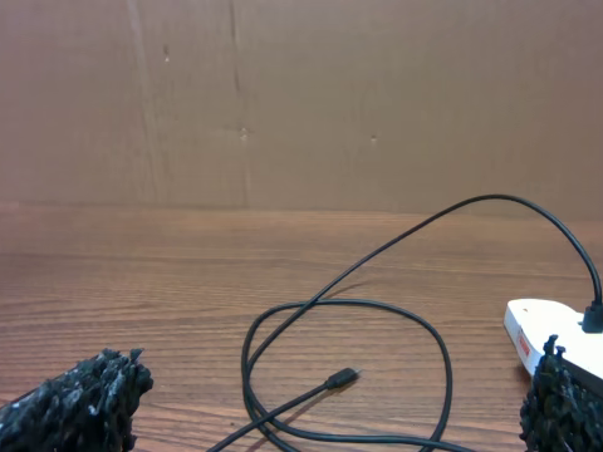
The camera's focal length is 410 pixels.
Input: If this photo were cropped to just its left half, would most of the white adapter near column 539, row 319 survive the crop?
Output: no
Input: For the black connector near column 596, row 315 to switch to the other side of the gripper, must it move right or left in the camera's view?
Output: left
